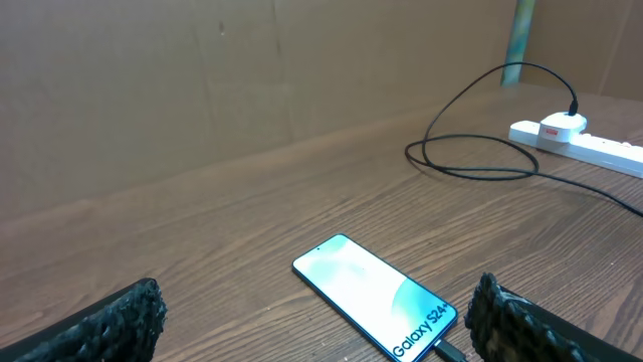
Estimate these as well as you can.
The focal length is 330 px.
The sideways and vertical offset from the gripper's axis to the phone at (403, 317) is 70 mm right and 155 mm down.
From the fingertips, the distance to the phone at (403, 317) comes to 214 mm.
